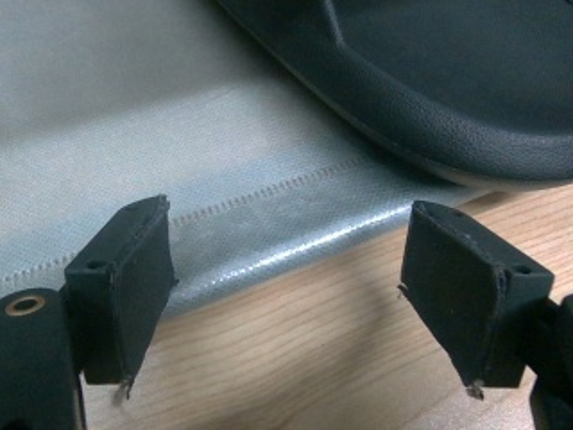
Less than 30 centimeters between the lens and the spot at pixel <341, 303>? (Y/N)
Y
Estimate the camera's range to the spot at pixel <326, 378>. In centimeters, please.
10.1 centimeters
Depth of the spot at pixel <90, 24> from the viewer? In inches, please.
6.7 inches
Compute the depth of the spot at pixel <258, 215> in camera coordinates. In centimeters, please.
12.0 centimeters
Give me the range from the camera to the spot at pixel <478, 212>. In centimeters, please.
13.3 centimeters
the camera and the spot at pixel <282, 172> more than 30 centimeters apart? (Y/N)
N
